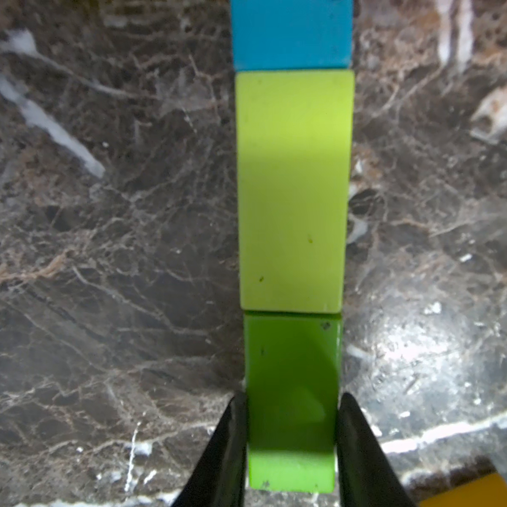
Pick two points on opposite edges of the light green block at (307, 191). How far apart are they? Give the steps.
Physical size ≈ 2.9 cm
Edges: (238, 191), (347, 191)
Size in the image = 347 − 238 = 109 px
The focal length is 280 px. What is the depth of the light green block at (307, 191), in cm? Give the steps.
Depth = focal length × physical size ÷ size in the image = 280 × 2.9 ÷ 109 = 7.4 cm
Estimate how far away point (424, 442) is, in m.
0.106
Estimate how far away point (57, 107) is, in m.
0.090
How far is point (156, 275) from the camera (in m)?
0.099
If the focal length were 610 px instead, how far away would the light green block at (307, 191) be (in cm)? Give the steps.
Depth = focal length × physical size ÷ size in the image = 610 × 2.9 ÷ 109 = 16.2 cm
